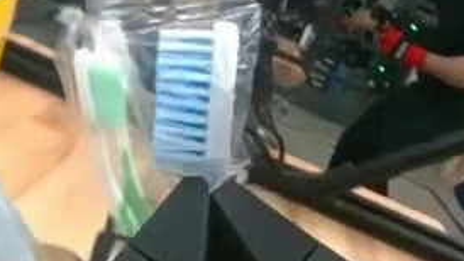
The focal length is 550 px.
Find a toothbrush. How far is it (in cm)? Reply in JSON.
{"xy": [210, 102], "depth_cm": 11.5}
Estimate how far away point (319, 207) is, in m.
0.64
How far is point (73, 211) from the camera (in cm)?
43.0
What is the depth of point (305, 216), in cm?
61.3
